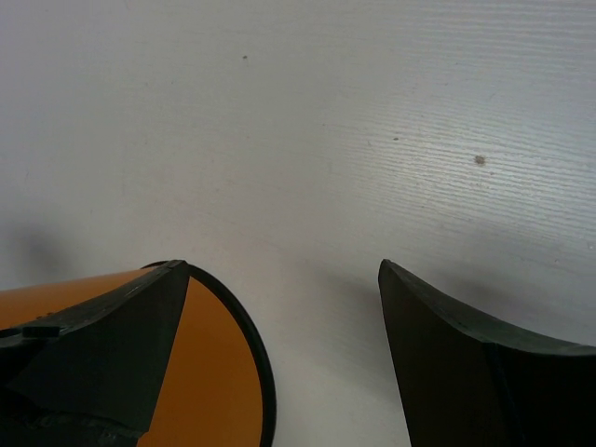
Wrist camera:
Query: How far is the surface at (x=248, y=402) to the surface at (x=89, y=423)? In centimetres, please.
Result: Around 23.9 cm
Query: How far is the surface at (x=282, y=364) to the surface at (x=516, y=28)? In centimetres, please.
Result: Around 28.6 cm
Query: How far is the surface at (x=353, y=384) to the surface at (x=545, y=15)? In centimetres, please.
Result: Around 26.7 cm
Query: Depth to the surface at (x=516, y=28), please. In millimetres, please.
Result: Around 214 mm
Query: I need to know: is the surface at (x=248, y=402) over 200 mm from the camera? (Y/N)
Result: Y
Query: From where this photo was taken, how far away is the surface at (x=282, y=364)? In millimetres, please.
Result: Around 302 mm
